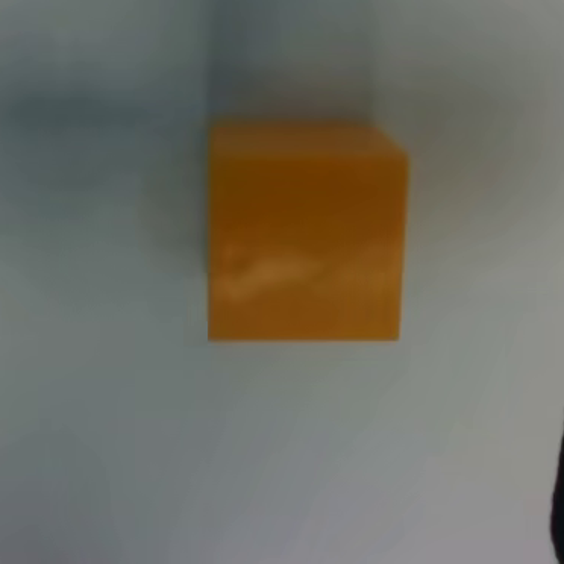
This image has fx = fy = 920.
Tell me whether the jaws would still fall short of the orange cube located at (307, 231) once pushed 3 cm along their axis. yes
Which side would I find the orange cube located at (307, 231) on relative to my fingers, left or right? right
